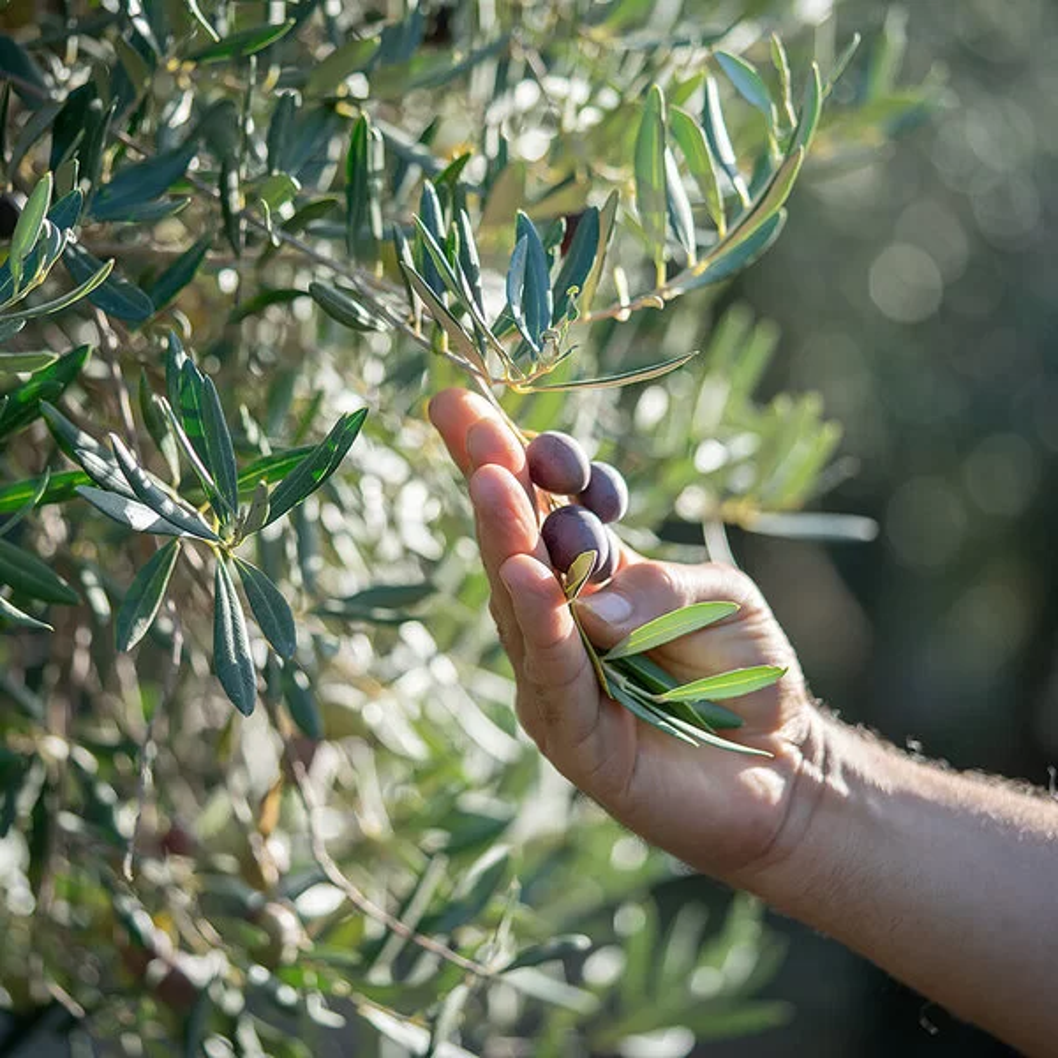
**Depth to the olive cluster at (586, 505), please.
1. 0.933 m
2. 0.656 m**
2.

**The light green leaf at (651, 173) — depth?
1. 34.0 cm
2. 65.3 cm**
2.

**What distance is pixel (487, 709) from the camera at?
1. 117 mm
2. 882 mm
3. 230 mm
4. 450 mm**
2.

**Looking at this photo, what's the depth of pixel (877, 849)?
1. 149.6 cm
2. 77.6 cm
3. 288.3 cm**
2.

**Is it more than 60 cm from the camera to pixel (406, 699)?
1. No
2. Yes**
2.

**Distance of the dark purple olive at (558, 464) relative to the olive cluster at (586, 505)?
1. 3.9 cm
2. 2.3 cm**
2.

